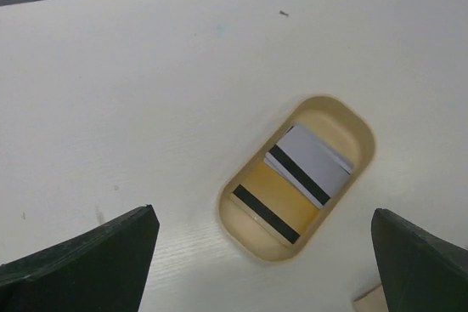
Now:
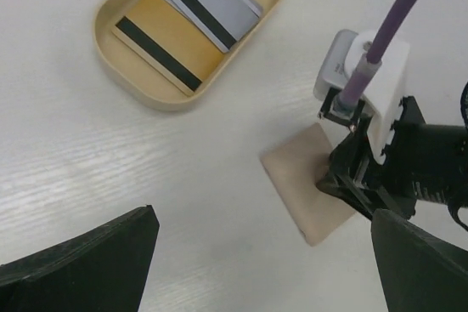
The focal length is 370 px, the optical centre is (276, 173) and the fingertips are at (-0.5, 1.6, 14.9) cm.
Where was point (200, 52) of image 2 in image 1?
[299, 209]
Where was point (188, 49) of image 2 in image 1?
[289, 208]
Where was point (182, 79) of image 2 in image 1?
[283, 234]
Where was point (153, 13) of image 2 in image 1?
[261, 179]
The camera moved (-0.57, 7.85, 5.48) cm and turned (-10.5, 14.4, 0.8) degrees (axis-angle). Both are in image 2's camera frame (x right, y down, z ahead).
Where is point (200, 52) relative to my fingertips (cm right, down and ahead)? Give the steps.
In image 1: (299, 209)
Lens distortion: small
Corrected for the turn = (299, 209) rotated by (10.5, -14.4, -0.8) degrees = (205, 141)
Shift in y = 141 - 52 = 89 px
Pixels from centre = 141 - 173 = -32 px
Depth = (focal length · move down - pixels from centre · move ahead) / shift = (370 · 7.85 - (-32) · 5.48) / 89 = (2904.5 - (-175.36)) / 89 = 3079.86 / 89 = 34.6 cm
Right of the camera = (x - centre x) · depth / focal length = (200 - 276) · 34.6 / 370 = -7.1 cm
Down from the camera = (y - centre y) · depth / focal length = (52 - 173) · 34.6 / 370 = -11.3 cm
Offset = (right, down, depth) - fingertips = (-7.1, -11.3, 34.6) - (-0.5, 1.6, 14.9) = (-6.6, -12.9, 19.7) cm
Would the fingertips close on that exact spot? no
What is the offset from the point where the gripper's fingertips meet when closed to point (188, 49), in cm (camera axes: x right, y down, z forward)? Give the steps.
In image 1: (289, 208)
Lens distortion: small
Corrected for the turn = (289, 208) rotated by (10.5, -14.4, -0.8) degrees = (195, 140)
Shift in y = 140 - 49 = 91 px
Pixels from centre = 140 - 173 = -33 px
Depth = (focal length · move down - pixels from centre · move ahead) / shift = (370 · 7.85 - (-33) · 5.48) / 91 = (2904.5 - (-180.84)) / 91 = 3085.34 / 91 = 33.9 cm
Right of the camera ≈ -8.2 cm
Down from the camera ≈ -11.4 cm
Offset = (right, down, depth) - fingertips = (-8.2, -11.4, 33.9) - (-0.5, 1.6, 14.9) = (-7.7, -13.0, 19.0) cm
Would the fingertips close on that exact spot? no
